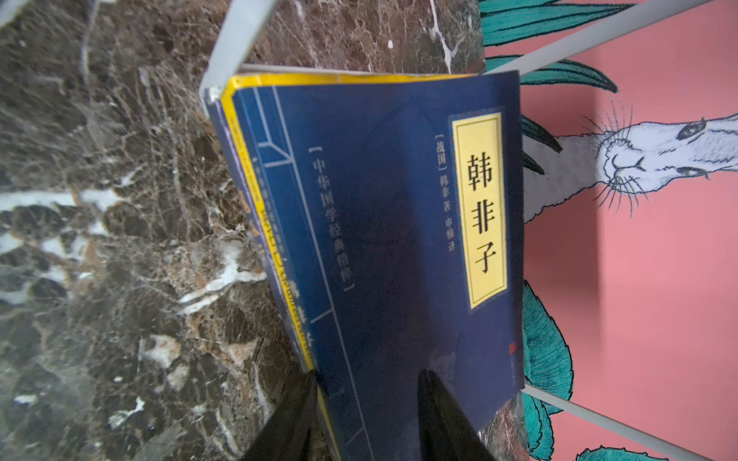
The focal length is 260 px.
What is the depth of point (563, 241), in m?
0.33
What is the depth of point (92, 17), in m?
0.10
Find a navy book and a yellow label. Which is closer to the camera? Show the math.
Navy book: at (375, 167), depth: about 9.7 cm
Yellow label: at (477, 131), depth: about 12.3 cm
Compare the depths: 9.7 < 12.3
Answer: navy book
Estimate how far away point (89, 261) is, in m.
0.10
